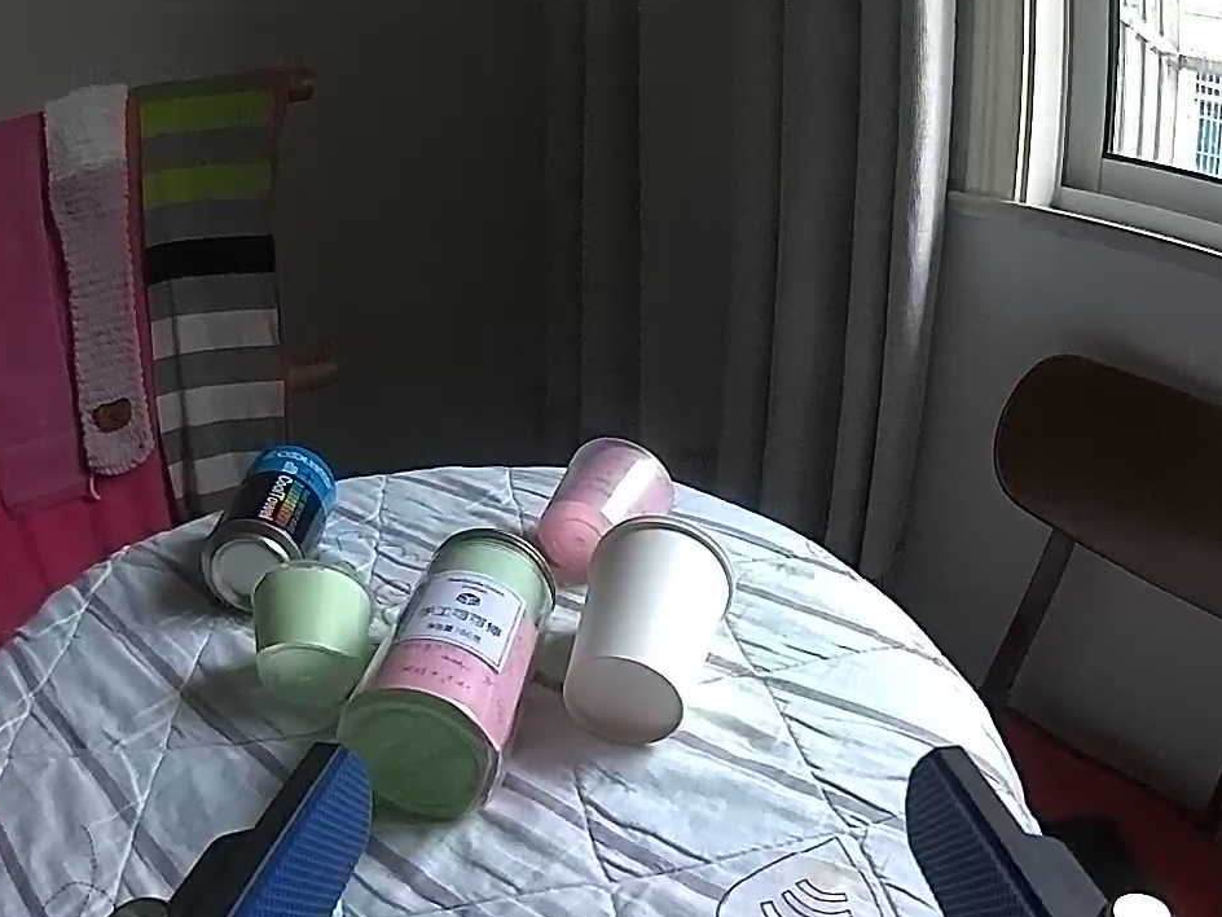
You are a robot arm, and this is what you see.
Query: Suppose the white paper cup located at [650, 626] is pushed on its right side, camera view. Does it slide toward the blue-black can located at [266, 517]?
Result: Yes.
Query: If a horizontal line sweeps up the photo from its bottom edge, which would it touch first, the pink cup located at [605, 496] or the pink-and-green can located at [449, 671]?
Result: The pink-and-green can.
Query: Which sideways nudge to the blue-black can located at [266, 517] is the risky one with the white paper cup located at [650, 626] nearby, right or left from the camera's view?
Result: Right.
Query: If the pink cup located at [605, 496] tows the green cup located at [307, 633] behind it, which way is the pair heading in the image, right or left?
Result: Right.
